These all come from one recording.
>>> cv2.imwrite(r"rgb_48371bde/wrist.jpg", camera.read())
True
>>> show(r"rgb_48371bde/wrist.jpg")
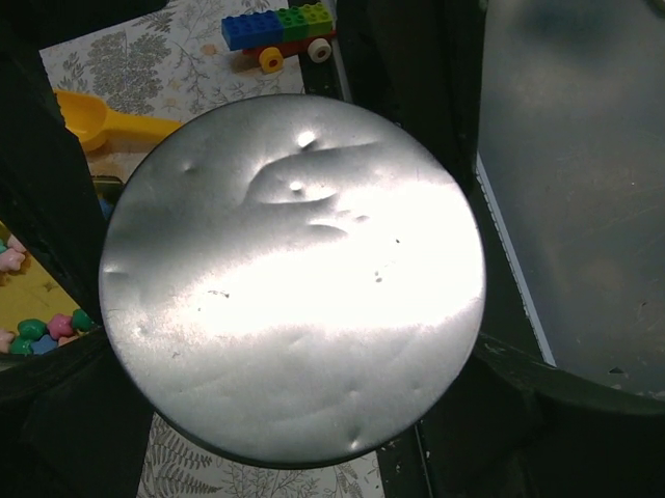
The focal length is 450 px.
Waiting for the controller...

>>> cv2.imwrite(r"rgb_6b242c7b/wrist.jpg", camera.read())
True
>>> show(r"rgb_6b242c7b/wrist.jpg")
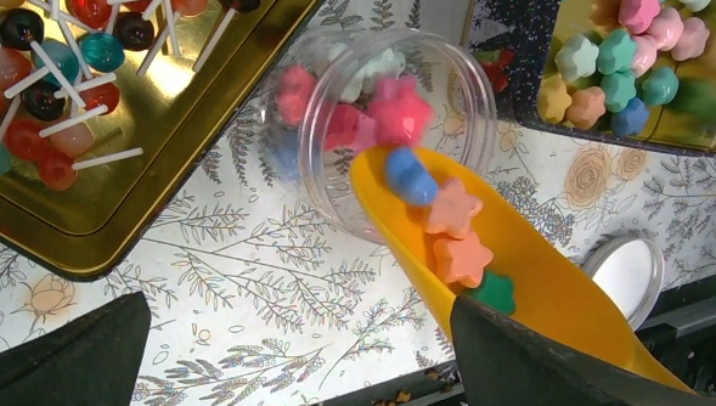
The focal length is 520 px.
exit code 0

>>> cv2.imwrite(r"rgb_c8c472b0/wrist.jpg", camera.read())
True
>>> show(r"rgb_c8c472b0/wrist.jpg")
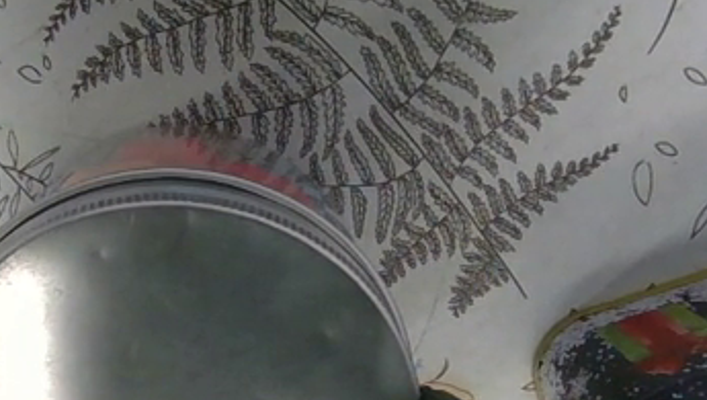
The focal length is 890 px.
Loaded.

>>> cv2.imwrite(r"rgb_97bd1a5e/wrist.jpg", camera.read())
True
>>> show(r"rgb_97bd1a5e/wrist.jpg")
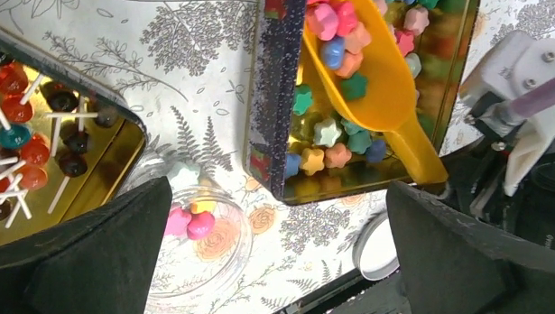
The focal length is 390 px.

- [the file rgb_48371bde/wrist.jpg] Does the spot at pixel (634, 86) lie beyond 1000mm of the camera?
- No.
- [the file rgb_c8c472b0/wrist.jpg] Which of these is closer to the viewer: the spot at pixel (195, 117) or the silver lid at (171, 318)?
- Of the two, the spot at pixel (195, 117) and the silver lid at (171, 318), the one nearest the camera is the silver lid at (171, 318).
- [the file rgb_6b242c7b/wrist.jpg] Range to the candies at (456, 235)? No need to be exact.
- Measured from the camera, the candies at (456, 235) is 206mm away.
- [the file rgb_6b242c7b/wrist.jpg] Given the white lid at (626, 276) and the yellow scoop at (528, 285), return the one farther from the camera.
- Of the white lid at (626, 276) and the yellow scoop at (528, 285), the one with the larger depth is the white lid.
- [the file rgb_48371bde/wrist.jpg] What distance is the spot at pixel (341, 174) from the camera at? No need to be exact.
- The distance between the lens and the spot at pixel (341, 174) is 102mm.
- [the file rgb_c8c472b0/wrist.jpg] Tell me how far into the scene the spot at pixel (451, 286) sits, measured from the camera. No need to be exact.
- The estimated depth of the spot at pixel (451, 286) from the camera is 210mm.
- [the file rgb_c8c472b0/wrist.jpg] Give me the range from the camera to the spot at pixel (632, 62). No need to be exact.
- The camera sees the spot at pixel (632, 62) at a depth of 204mm.
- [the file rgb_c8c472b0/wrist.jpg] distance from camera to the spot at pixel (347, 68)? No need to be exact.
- Relative to the camera, the spot at pixel (347, 68) sits at a depth of 195mm.
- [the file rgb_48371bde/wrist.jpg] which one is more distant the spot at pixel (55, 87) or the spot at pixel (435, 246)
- Between the spot at pixel (435, 246) and the spot at pixel (55, 87), the one that lies farther from the camera is the spot at pixel (55, 87).
